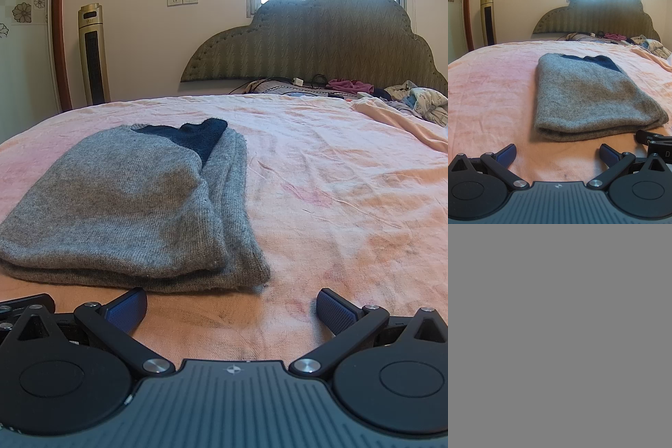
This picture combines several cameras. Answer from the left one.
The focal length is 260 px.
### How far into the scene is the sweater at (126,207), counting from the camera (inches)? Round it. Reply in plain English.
The camera sees the sweater at (126,207) at a depth of 7 inches.

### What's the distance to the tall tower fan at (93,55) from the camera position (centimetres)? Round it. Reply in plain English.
The tall tower fan at (93,55) lies at roughly 95 centimetres from the camera.

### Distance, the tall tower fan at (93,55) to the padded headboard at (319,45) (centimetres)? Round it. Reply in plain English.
The direct distance between the tall tower fan at (93,55) and the padded headboard at (319,45) works out to 122 centimetres.

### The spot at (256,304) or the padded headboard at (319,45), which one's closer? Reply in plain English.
Of the padded headboard at (319,45) and the spot at (256,304), nearest the camera position is the spot at (256,304).

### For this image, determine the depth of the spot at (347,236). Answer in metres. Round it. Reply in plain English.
The spot at (347,236) has a depth from the camera of 0.18 metres.

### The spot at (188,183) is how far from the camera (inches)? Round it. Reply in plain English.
In this image, the depth of the spot at (188,183) is roughly 7 inches.

